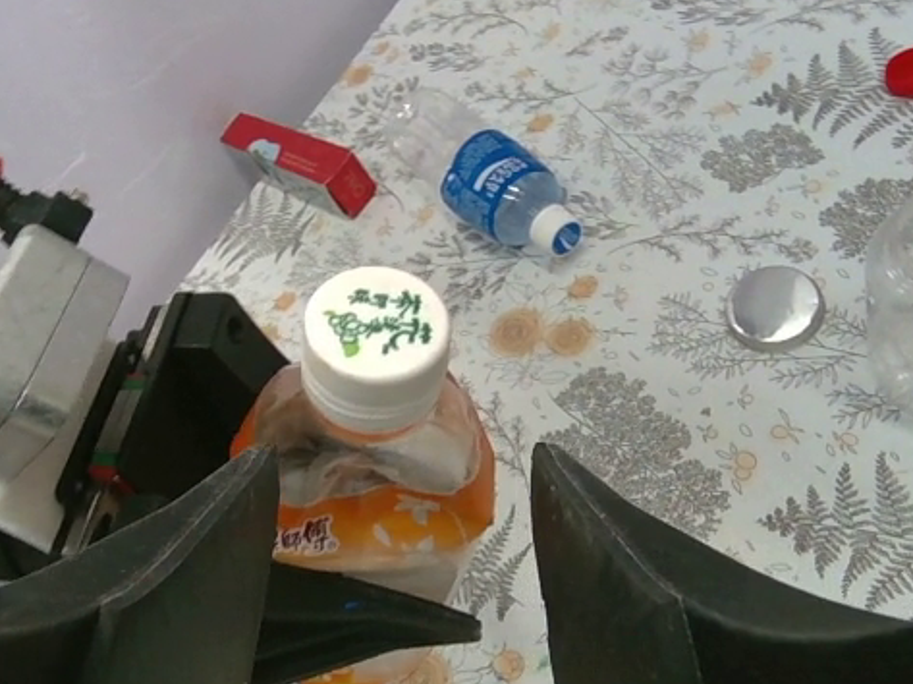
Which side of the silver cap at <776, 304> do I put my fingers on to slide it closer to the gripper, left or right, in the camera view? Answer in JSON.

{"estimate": "right"}

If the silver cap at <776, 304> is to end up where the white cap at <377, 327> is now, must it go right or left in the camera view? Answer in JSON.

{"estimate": "left"}

